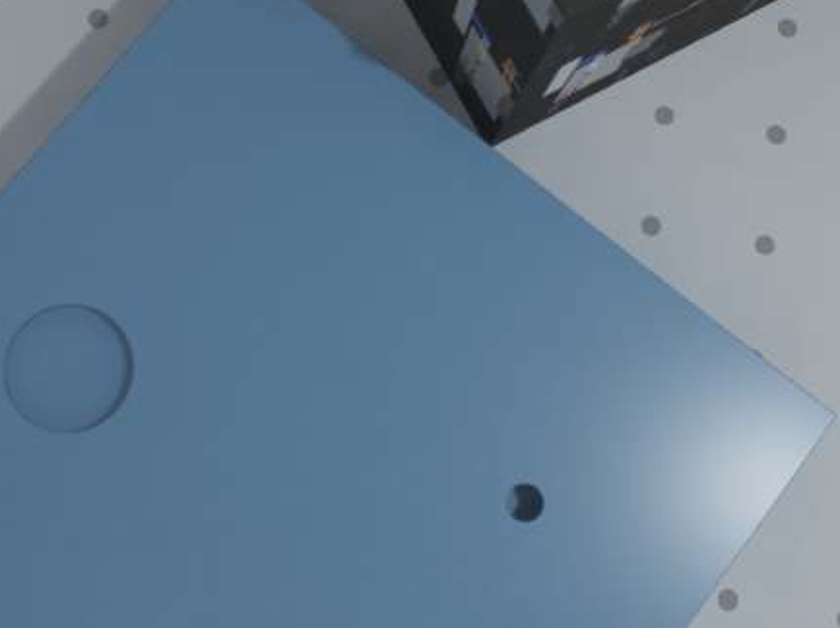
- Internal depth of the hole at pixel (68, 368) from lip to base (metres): 0.004
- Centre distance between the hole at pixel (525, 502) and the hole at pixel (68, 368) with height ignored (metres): 0.116
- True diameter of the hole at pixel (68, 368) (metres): 0.032
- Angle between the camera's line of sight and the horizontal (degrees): 81
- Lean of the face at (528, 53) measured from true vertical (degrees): 0
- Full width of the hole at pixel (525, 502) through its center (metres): 0.009
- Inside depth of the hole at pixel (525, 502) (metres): 0.009
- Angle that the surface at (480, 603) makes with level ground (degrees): 0
